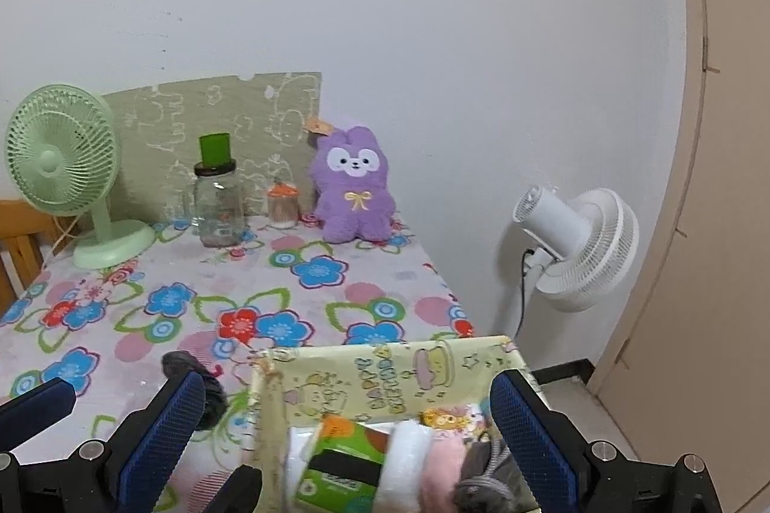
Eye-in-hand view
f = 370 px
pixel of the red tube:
red tube not visible
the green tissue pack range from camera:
8.4 in
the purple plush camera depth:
24.0 in
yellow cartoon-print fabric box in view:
yes
